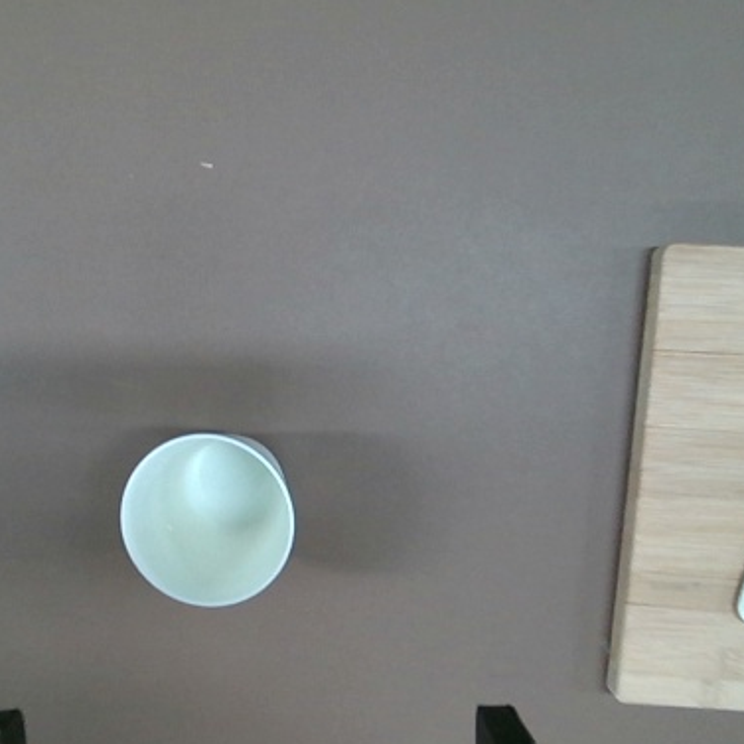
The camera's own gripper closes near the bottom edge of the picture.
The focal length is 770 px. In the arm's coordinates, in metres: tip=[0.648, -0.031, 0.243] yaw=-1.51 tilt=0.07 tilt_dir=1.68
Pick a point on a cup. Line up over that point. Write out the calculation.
Cup: at (206, 502)
Going straight down, the gripper lands at: (306, 498)
Error right in the picture ≈ -0.053 m
Error up in the picture ≈ -0.002 m
Picture right, in the arm's axes = (cos(yaw), sin(yaw)) = (cos(-1.51), sin(-1.51)) = (0.061, -0.998)
Picture up, in the arm's axes = (-sin(yaw), cos(yaw)) = (0.998, 0.061)
Move = error right × picture right + error up × picture up = -0.053 × (0.061, -0.998) + (-0.002) × (0.998, 0.061) = (-0.005, 0.053) m
Target = tip + move = (0.648, -0.031) + (-0.005, 0.053) = (0.643, 0.022) m
Distance to move = √((-0.005)² + 0.053²) = 0.053 m
Lined up already (within 0.02 m)? 0.053 ≥ 0.02, so no
